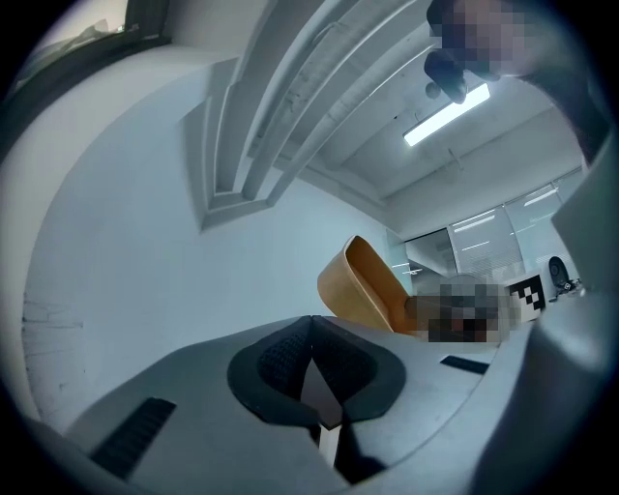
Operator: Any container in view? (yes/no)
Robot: Yes
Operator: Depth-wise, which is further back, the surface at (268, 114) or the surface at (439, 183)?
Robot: The surface at (439, 183)
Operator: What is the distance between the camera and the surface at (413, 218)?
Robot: 2.83 m
